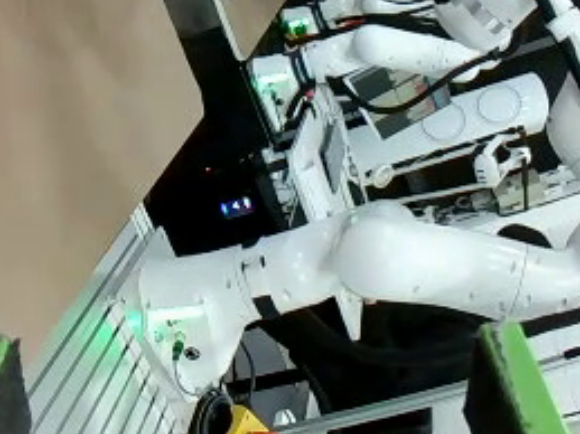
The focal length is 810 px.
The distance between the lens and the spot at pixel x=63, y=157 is 76 cm.
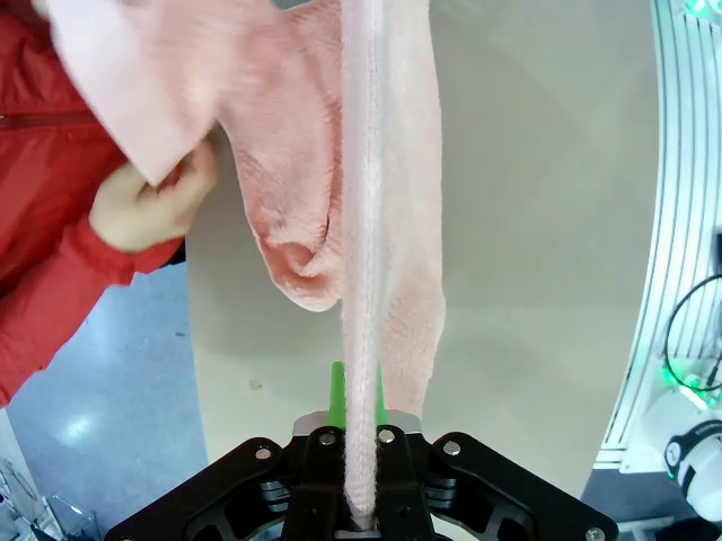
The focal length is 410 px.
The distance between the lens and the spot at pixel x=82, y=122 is 32 cm.
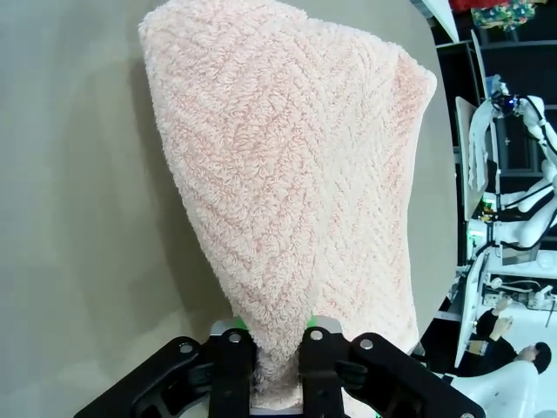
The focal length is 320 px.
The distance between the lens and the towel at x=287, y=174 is 11 cm.
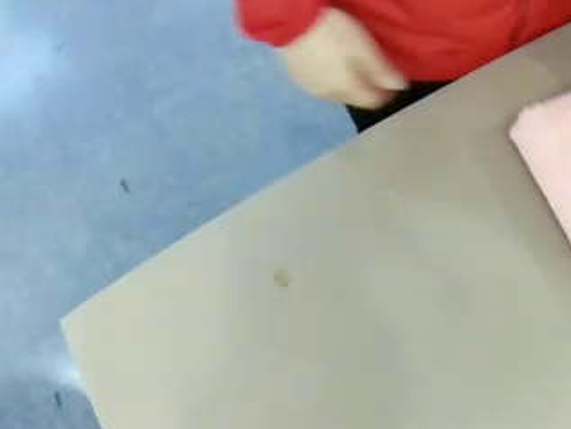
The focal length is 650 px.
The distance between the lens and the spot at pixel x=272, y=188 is 73 cm.
